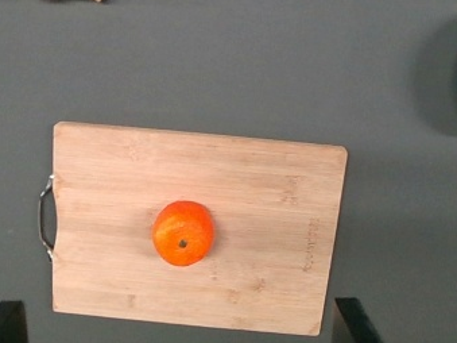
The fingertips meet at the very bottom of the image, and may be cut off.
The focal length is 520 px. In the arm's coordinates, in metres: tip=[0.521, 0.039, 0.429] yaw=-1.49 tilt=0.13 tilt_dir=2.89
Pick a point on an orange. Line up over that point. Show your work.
Orange: pixel (181, 231)
Where the gripper would land: (221, 109)
Error right in the image ≈ -0.042 m
Error up in the image ≈ -0.117 m
Image right, in the arm's axes = (cos(yaw), sin(yaw)) = (cos(-1.49), sin(-1.49)) = (0.081, -0.997)
Image up, in the arm's axes = (-sin(yaw), cos(yaw)) = (0.997, 0.081)
Move = error right · image right + error up · image up = -0.042 · (0.081, -0.997) + (-0.117) · (0.997, 0.081) = (-0.120, 0.032) m
Goal = tip + move = (0.521, 0.039) + (-0.120, 0.032) = (0.401, 0.071) m
Length of the move = √((-0.120)² + 0.032²) = 0.124 m
Lined up before the move (within 0.02 m)? 0.124 ≥ 0.02, so no
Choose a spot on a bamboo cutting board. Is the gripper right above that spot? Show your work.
Bamboo cutting board: pixel (271, 193)
Where the gripper would land: (221, 109)
Error right in the image ≈ 0.056 m
Error up in the image ≈ -0.096 m
Image right, in the arm's axes = (cos(yaw), sin(yaw)) = (cos(-1.49), sin(-1.49)) = (0.081, -0.997)
Image up, in the arm's axes = (-sin(yaw), cos(yaw)) = (0.997, 0.081)
Move = error right · image right + error up · image up = 0.056 · (0.081, -0.997) + (-0.096) · (0.997, 0.081) = (-0.091, -0.064) m
Goal = tip + move = (0.521, 0.039) + (-0.091, -0.064) = (0.430, -0.025) m
Length of the move = √((-0.091)² + (-0.064)²) = 0.111 m
Lined up (within 0.02 m)? 0.111 ≥ 0.02, so no
